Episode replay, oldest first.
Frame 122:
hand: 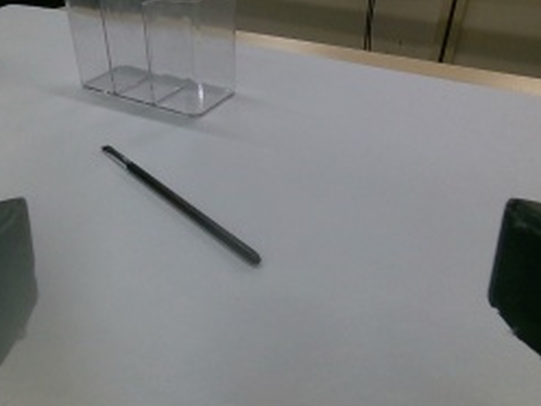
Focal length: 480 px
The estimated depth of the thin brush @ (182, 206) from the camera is 25.8 cm.
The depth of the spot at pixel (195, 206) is 26.4 cm.
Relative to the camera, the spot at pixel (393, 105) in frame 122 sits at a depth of 37.5 cm.
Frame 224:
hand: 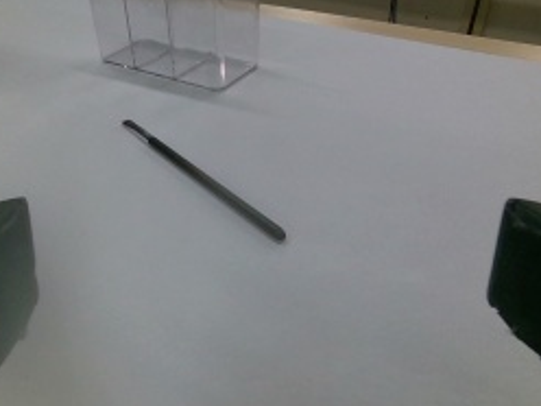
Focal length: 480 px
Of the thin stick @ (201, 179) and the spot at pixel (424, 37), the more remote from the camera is the spot at pixel (424, 37).
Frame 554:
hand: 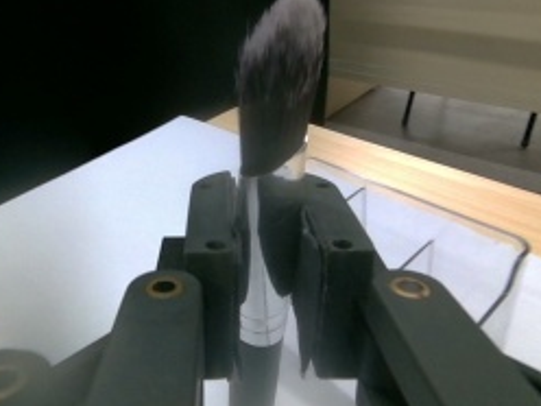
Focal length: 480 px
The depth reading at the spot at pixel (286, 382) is 27.7 cm.
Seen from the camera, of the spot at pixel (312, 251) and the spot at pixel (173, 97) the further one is the spot at pixel (173, 97).
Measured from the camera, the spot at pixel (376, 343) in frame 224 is 18.4 cm away.
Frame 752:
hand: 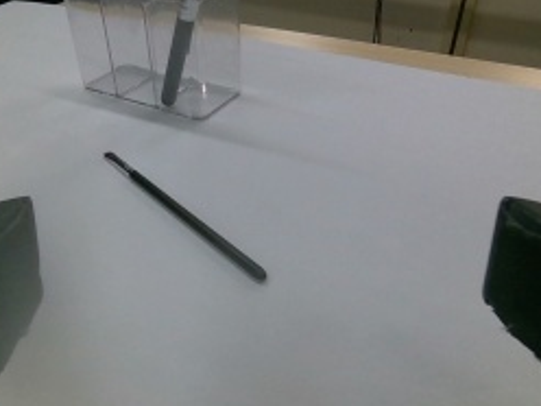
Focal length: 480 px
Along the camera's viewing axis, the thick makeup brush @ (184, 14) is 29.4 cm out.
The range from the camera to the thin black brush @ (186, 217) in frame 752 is 25.0 cm.
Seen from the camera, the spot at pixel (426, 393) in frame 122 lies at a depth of 17.9 cm.
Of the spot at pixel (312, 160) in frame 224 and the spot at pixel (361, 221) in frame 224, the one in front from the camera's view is the spot at pixel (361, 221) in frame 224.
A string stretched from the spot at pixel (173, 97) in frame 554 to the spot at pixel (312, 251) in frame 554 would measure 96.1 cm.
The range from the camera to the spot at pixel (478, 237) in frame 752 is 24.8 cm.
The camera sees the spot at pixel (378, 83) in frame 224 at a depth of 35.6 cm.
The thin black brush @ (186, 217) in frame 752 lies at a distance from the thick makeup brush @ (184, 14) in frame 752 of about 13.6 cm.
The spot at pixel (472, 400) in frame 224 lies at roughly 16.8 cm from the camera.
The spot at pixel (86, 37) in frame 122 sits 35.8 cm from the camera.
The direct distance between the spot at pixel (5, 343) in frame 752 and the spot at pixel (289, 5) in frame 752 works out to 163.5 cm.
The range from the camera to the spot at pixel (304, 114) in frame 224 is 31.9 cm.
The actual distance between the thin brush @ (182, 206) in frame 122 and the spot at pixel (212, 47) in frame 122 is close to 13.8 cm.
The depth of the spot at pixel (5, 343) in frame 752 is 6.8 cm.
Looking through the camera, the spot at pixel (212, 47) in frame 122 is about 33.5 cm away.
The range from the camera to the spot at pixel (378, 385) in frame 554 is 7.1 cm.
